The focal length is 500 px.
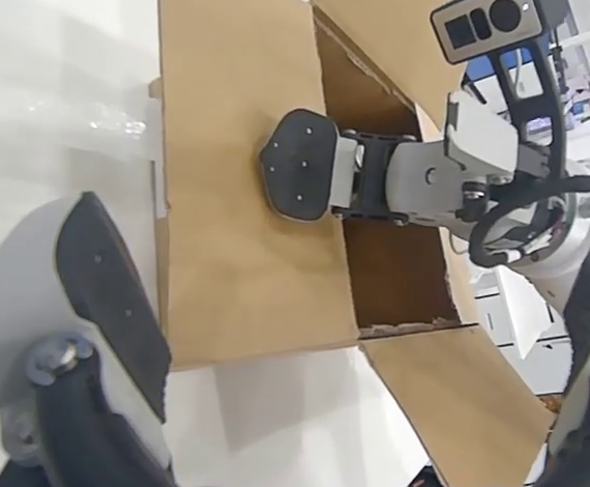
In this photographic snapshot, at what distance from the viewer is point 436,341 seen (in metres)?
0.377

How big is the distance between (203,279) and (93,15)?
27.6 centimetres

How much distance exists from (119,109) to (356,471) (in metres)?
0.449

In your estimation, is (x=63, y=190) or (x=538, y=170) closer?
(x=538, y=170)

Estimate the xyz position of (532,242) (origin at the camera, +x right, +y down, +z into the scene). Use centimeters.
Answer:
(12.5, 0.0, 24.8)

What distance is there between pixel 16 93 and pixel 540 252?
33.7 centimetres

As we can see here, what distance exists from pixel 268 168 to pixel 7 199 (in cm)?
16.7

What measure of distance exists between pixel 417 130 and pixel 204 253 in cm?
33.8

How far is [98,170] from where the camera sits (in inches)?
14.45

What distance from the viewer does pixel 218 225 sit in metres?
0.236

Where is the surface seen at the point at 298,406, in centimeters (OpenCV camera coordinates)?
(0.5, 16.1, 50.3)

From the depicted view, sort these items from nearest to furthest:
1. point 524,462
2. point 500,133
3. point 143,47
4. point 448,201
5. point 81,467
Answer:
1. point 81,467
2. point 500,133
3. point 448,201
4. point 524,462
5. point 143,47

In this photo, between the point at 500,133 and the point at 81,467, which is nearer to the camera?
the point at 81,467

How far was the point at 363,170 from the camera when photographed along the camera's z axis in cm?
26.2

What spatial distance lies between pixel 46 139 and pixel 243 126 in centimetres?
15.7

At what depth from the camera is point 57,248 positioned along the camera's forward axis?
93mm

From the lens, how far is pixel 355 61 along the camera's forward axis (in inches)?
15.75

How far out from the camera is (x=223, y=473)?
404 millimetres

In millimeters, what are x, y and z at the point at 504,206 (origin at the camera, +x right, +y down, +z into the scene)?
(89, -15, 202)

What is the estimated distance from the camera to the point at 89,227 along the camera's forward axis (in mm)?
105

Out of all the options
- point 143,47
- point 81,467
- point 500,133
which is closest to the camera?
point 81,467

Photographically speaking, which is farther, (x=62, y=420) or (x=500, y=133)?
(x=500, y=133)

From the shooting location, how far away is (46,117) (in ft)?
1.111
